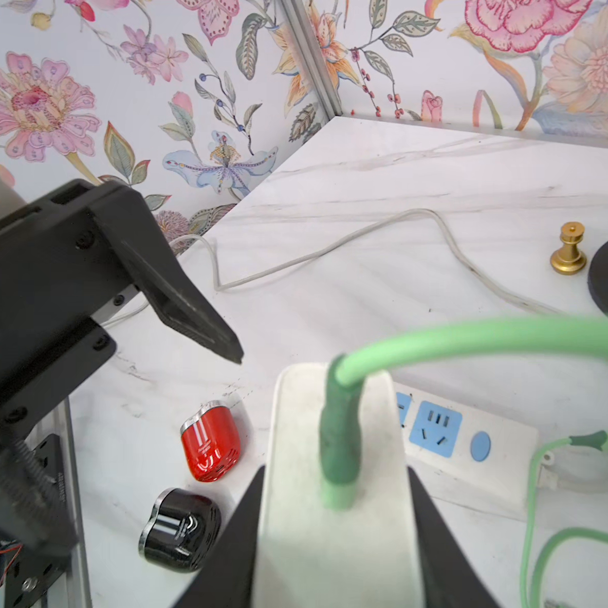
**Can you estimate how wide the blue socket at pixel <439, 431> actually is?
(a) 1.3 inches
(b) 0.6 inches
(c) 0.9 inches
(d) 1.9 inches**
a

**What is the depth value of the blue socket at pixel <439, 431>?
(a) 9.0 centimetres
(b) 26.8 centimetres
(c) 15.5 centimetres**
b

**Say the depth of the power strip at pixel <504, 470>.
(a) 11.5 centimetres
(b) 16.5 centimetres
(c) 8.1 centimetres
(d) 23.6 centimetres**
d

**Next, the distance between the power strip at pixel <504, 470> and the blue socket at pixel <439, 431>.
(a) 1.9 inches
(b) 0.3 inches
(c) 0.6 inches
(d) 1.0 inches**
a

